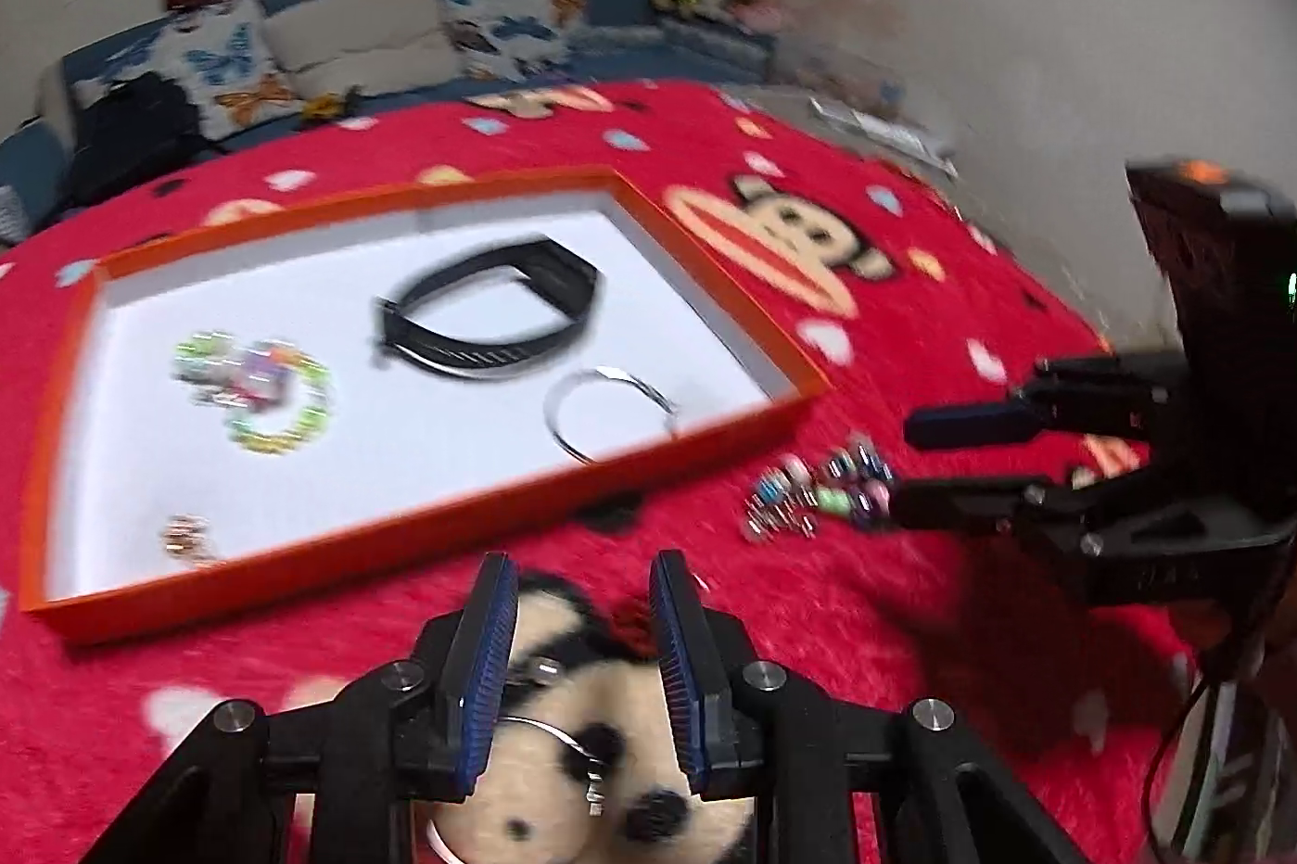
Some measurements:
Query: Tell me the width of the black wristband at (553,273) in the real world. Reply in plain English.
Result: 96 mm wide.
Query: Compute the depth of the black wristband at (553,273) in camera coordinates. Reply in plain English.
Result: Roughly 257 mm from the viewpoint.
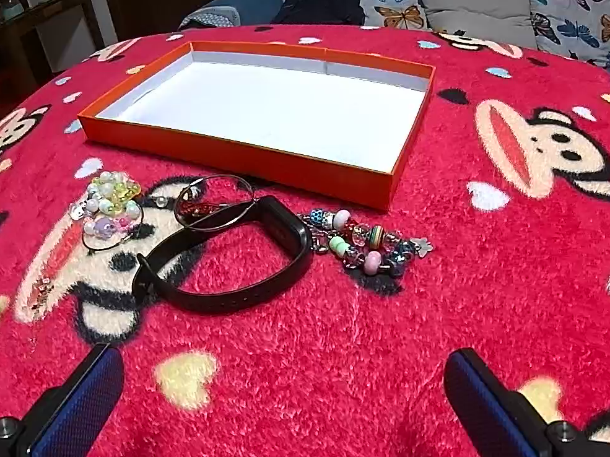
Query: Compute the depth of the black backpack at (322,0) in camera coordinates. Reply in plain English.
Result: Roughly 1357 mm from the viewpoint.
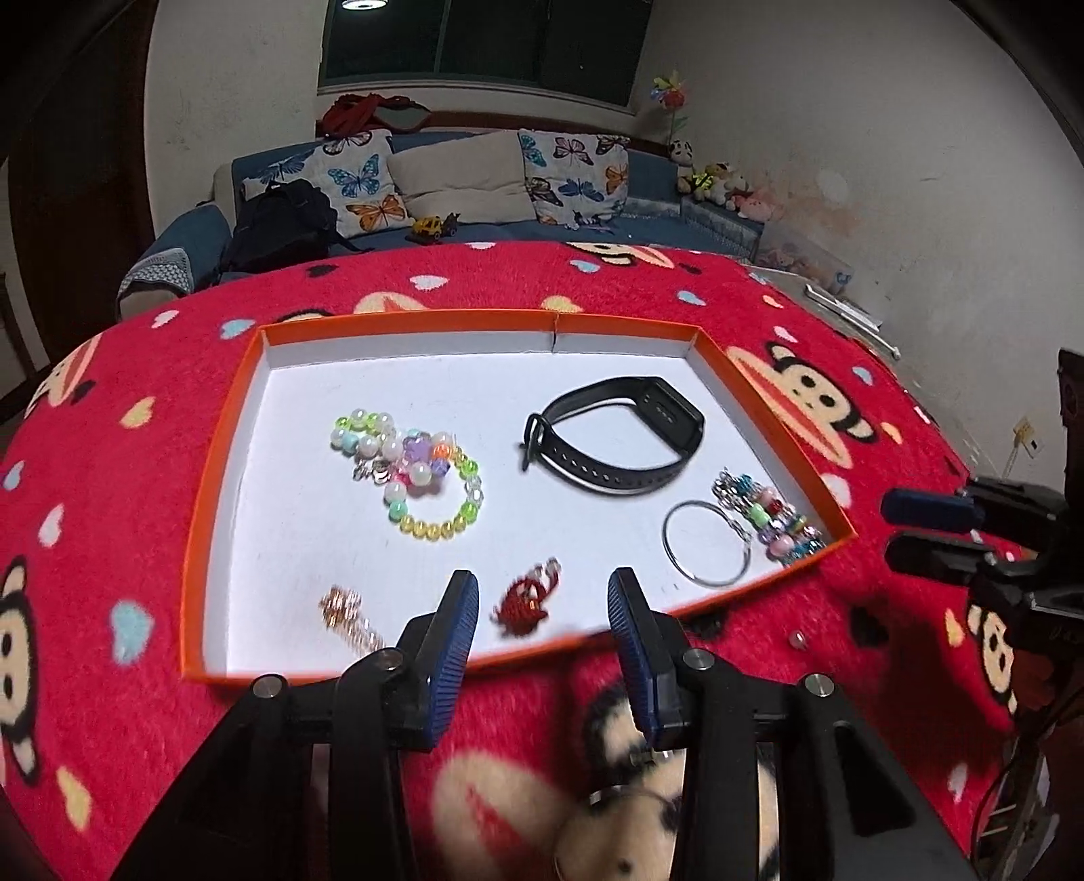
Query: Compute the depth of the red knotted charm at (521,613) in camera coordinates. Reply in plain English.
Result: Roughly 144 mm from the viewpoint.
